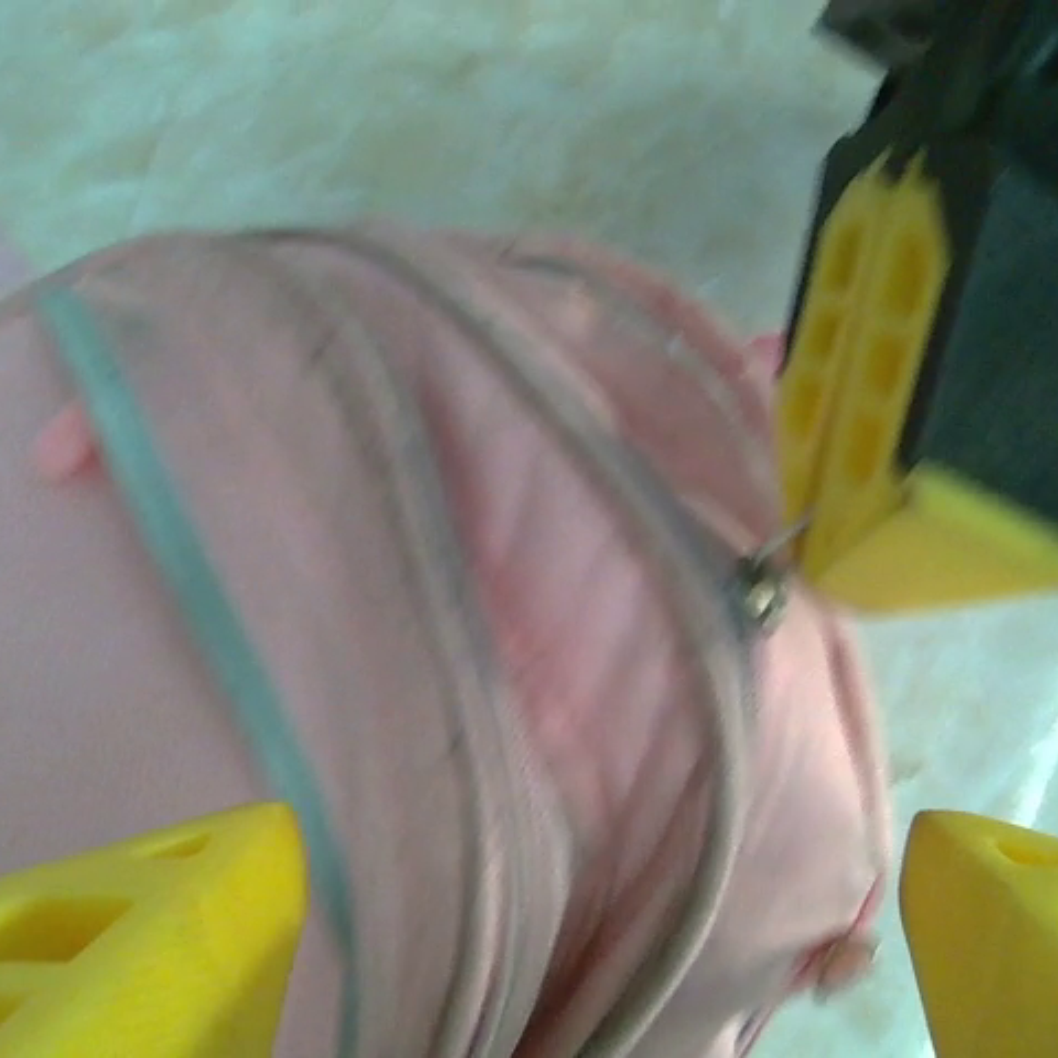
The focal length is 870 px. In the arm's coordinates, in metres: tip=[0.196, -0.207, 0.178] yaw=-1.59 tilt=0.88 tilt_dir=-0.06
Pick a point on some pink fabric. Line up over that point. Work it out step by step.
Pink fabric: at (490, 671)
Going straight down, the gripper lands at: (604, 872)
Gap right in the image ≈ -0.021 m
Gap up in the image ≈ 0.034 m
Image right, in the arm's axes = (cos(yaw), sin(yaw)) = (cos(-1.59), sin(-1.59)) = (-0.019, -1.000)
Image up, in the arm's axes = (-sin(yaw), cos(yaw)) = (1.000, -0.019)
Move = gap right × image right + gap up × image up = -0.021 × (-0.019, -1.000) + 0.034 × (1.000, -0.019) = (0.034, 0.020) m
New position = tip + move = (0.196, -0.207) + (0.034, 0.020) = (0.230, -0.187) m
Distance to move = √(0.034² + 0.020²) = 0.039 m
Already lined up (within 0.02 m)? 0.039 ≥ 0.02, so no
